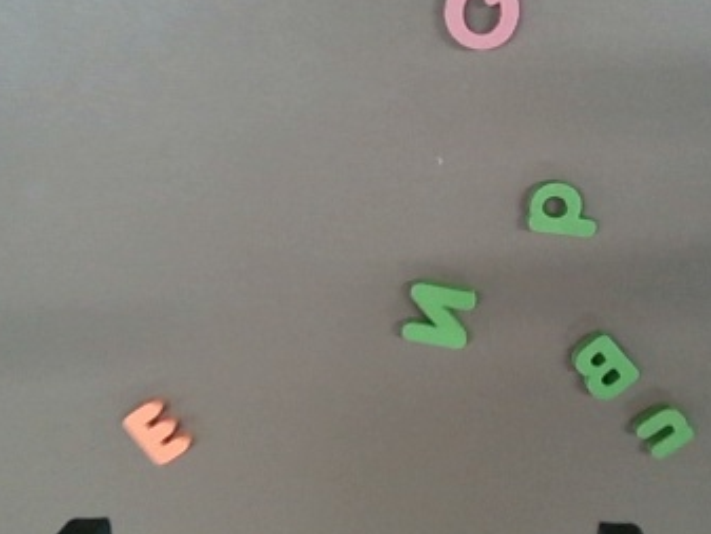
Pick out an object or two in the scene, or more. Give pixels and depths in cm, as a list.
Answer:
- orange letter [157,433]: 42.3 cm
- green letters [442,313]: 40.0 cm

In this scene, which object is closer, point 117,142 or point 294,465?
point 117,142

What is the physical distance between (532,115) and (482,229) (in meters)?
0.059

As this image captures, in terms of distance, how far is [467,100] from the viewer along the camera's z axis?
37.8cm

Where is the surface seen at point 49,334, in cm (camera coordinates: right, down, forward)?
(-15.2, 3.4, 41.9)

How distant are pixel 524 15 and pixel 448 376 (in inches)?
7.08

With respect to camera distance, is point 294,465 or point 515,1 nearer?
point 515,1

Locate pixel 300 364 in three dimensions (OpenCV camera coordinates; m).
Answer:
(-0.027, 0.049, 0.418)

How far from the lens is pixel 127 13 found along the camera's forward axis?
1.227 feet

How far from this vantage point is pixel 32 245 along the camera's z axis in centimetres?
40.6

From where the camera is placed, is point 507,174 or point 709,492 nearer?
point 507,174

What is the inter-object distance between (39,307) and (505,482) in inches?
10.05

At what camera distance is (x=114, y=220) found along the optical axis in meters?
0.401

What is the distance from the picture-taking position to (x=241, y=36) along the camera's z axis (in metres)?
0.375

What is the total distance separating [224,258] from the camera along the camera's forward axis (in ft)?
1.326

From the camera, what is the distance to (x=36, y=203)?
400 millimetres

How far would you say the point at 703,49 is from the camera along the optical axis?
367 mm

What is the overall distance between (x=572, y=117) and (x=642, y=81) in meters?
0.036
